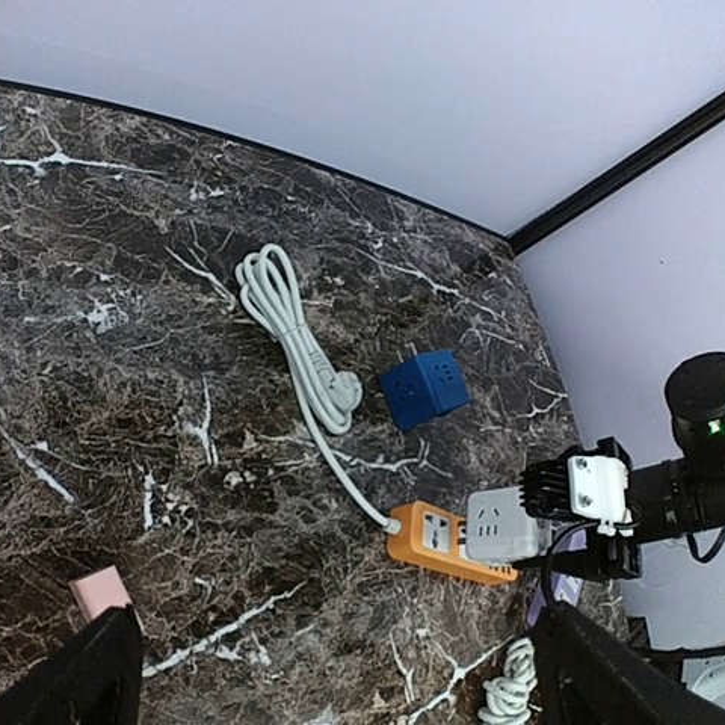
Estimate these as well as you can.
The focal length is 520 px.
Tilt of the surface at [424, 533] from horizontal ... 2 deg
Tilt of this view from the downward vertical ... 48 deg
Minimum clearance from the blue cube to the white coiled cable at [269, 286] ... 0.064 m
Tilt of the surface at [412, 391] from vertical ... 2 deg
